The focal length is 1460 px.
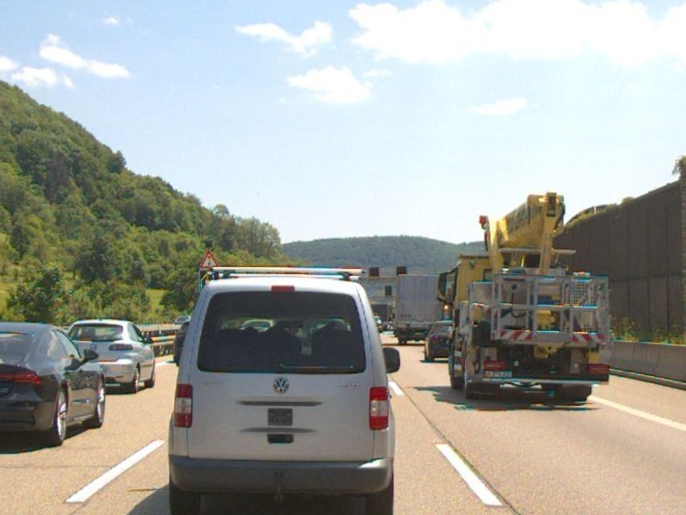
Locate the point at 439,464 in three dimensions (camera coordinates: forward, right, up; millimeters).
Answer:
(15533, 1029, -2112)

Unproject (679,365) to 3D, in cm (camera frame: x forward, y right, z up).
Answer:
(3557, 825, -254)

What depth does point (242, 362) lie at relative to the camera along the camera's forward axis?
413 inches

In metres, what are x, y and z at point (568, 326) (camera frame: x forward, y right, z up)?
(26.76, 4.16, -1.23)

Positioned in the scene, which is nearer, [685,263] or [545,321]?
[545,321]

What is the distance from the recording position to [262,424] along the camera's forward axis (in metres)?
10.3

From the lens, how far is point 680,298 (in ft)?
148

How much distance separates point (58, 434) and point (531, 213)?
482 inches

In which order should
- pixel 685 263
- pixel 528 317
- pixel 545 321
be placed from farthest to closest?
pixel 685 263
pixel 528 317
pixel 545 321

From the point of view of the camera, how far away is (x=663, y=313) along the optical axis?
47.7m

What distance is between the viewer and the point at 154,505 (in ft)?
39.4

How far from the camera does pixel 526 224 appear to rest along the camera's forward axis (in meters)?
27.9

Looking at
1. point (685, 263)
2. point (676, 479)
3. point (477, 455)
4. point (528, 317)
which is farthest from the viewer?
point (685, 263)

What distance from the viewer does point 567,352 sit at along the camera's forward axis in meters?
27.7

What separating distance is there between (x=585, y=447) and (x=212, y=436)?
27.3ft

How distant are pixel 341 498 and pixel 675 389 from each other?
23027 mm

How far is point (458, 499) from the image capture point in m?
12.4

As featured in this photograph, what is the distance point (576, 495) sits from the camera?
1274 centimetres

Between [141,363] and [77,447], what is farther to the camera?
[141,363]

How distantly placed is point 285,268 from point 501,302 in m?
17.2

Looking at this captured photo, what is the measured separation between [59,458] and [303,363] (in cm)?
612

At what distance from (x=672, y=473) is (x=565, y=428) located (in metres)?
6.01
